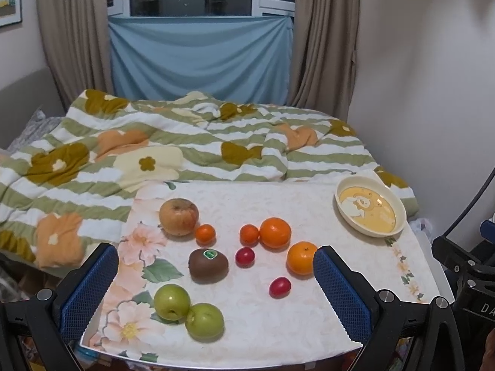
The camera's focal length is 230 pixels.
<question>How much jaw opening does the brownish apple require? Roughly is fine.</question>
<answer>3 in</answer>
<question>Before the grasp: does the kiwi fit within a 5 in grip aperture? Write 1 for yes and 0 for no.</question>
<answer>1</answer>
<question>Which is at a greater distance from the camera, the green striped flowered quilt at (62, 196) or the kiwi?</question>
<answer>the green striped flowered quilt</answer>
